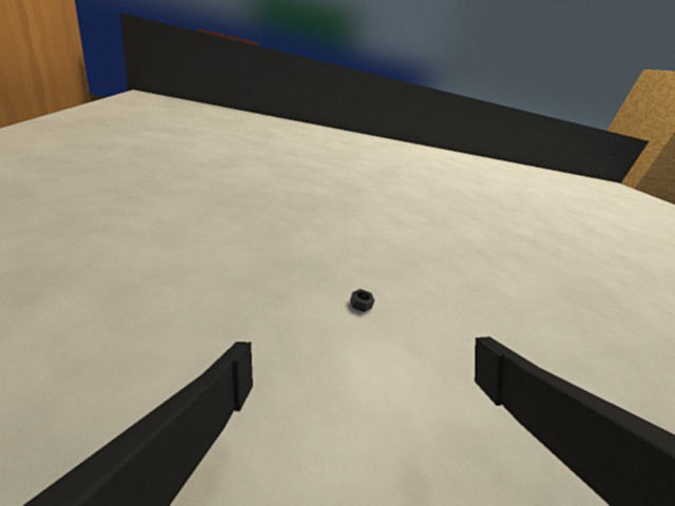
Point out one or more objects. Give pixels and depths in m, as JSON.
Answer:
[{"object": "nut", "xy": [361, 304], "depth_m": 0.241}]

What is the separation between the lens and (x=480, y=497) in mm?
148

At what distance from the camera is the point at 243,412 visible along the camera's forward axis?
0.520ft

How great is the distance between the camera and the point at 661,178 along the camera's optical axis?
6.659 ft

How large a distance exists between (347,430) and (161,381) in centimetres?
9.7

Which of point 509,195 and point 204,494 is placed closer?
point 204,494

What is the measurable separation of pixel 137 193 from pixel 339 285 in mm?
234

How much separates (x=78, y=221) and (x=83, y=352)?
0.493 ft

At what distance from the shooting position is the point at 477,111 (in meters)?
0.951

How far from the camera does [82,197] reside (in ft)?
0.989

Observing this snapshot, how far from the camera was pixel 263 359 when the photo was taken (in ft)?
0.615

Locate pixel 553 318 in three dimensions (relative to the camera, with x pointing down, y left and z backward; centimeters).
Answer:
(6.0, -19.5, -29.2)

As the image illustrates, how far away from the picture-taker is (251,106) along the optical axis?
847mm

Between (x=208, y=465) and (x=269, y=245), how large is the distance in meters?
0.189

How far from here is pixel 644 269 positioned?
453mm

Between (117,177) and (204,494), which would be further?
(117,177)

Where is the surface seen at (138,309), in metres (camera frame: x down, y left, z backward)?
(0.035, 0.124, -0.201)

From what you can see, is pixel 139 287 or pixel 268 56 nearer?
pixel 139 287
